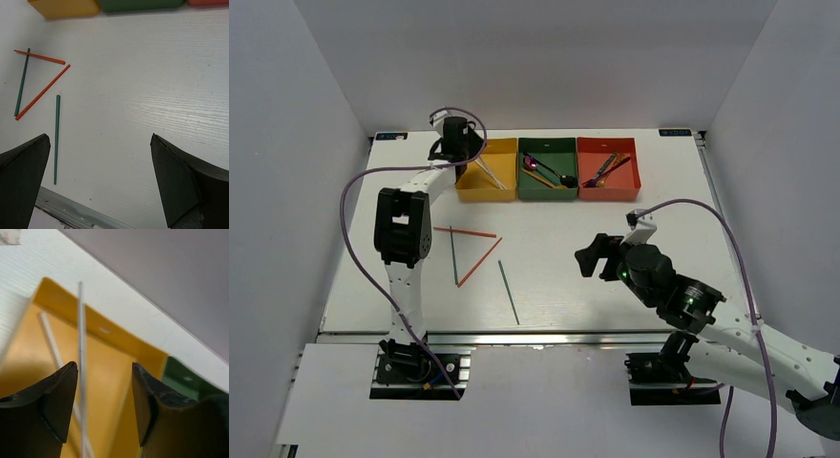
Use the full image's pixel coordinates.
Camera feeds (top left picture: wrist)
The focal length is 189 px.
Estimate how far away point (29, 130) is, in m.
0.43
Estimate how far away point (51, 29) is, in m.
0.48
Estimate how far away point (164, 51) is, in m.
0.34
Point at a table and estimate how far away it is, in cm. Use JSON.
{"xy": [171, 72], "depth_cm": 33.0}
